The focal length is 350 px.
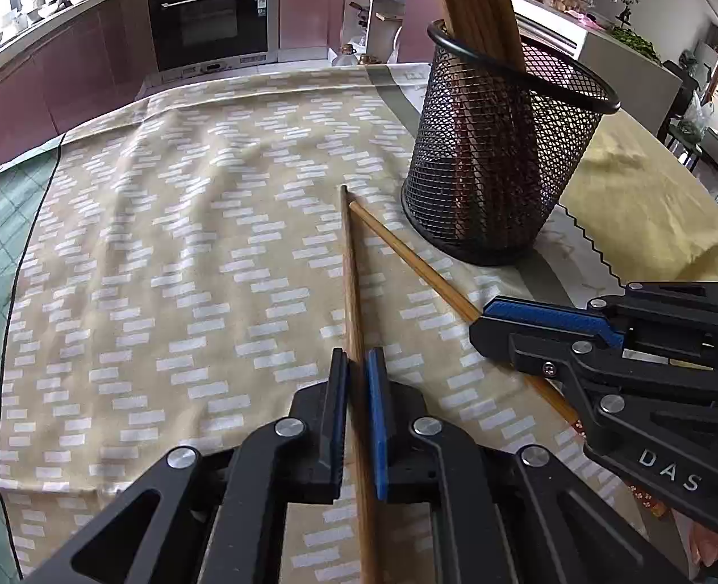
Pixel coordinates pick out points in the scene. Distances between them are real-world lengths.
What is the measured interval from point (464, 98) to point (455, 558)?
139 millimetres

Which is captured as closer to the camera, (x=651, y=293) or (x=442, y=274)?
(x=651, y=293)

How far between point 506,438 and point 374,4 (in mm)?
1833

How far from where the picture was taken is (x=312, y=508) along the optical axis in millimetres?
102

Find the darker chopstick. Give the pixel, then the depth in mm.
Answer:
[350, 267], 156 mm

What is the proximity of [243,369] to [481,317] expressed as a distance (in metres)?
0.094

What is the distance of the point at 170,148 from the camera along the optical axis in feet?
0.648

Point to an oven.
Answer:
(209, 17)

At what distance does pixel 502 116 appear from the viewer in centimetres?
10.9

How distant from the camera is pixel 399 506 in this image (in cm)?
10.5

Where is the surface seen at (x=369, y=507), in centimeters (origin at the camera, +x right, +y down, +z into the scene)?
(0.4, 7.3, 10.2)

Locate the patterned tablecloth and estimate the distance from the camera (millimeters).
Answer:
(153, 273), 146 millimeters

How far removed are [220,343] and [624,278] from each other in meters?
0.228

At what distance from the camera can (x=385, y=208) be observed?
0.183 m

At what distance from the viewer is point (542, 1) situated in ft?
2.215

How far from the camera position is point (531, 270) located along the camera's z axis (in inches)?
6.67

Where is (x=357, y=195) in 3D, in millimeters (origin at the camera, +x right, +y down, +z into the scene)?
(-1, -53, 186)

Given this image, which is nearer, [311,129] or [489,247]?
[489,247]

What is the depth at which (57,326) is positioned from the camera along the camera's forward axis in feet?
0.399
